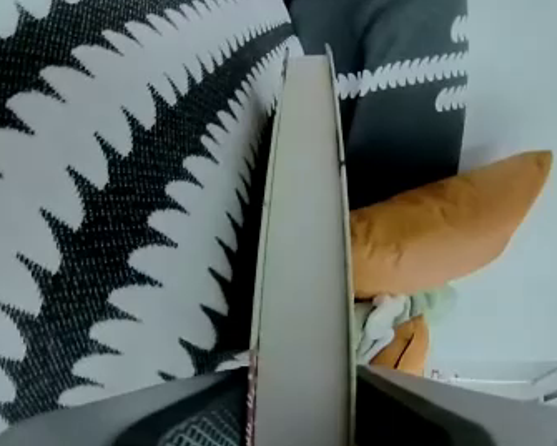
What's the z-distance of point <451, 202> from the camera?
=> ~42.1 cm
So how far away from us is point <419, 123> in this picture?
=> ~45.4 cm
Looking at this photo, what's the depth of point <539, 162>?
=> ~36.5 cm
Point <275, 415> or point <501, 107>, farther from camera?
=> Point <501, 107>
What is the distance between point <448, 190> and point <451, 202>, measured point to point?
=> ~3.2 cm
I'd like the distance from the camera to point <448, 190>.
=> ~43.9 cm
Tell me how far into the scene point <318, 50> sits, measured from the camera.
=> ~39.5 cm
